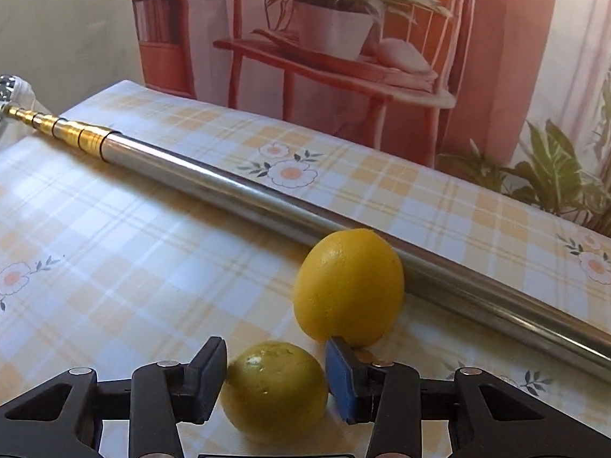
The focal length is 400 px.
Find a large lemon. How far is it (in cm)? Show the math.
Pixel: (349, 282)
Edge pixels: (296, 277), (403, 295)
Size in the image = sqrt((403 - 296)^2 + (295 - 277)^2) = 109 px
True size ≈ 5.3 cm
Depth = focal length * true size / size in the image = 400 * 5.3 / 109 = 19.4 cm
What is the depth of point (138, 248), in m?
0.265
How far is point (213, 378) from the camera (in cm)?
11.5
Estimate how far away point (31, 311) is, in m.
0.226
